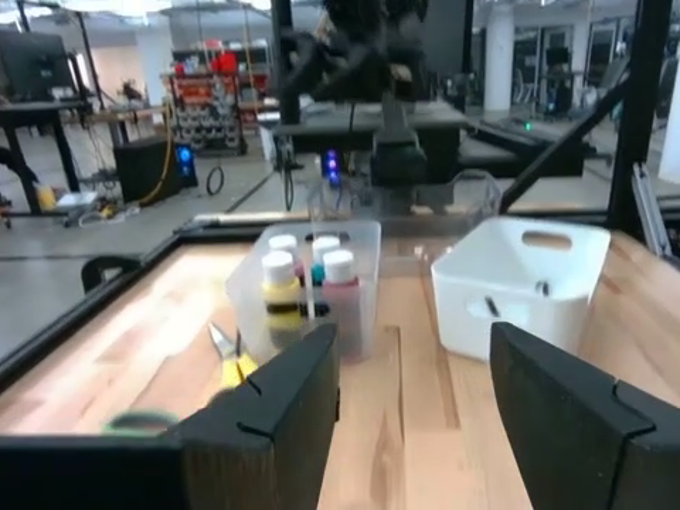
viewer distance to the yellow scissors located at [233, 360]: 0.444 m.
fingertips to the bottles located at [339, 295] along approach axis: 0.259 m.
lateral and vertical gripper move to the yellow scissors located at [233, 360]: Left by 0.149 m, then down by 0.188 m.
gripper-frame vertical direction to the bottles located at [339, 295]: Down.
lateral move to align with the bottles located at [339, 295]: Left by 0.042 m.
